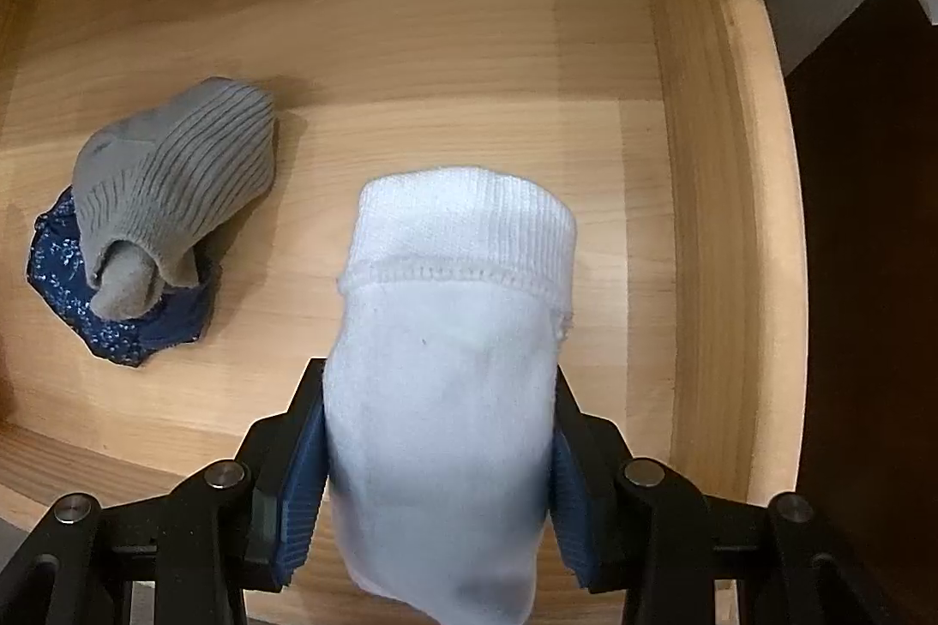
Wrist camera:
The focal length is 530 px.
Would the white sock near (455, 288) make it through a 0.03 meters-wide passage? True or false? false
Determine the distance from the white sock near (455, 288) to the grey sock near (165, 176). [m] Roughly is fine. about 0.12 meters
How far away does the white sock near (455, 288) sit from the point where this was shot (m)? Roughly is fine. about 0.10 meters
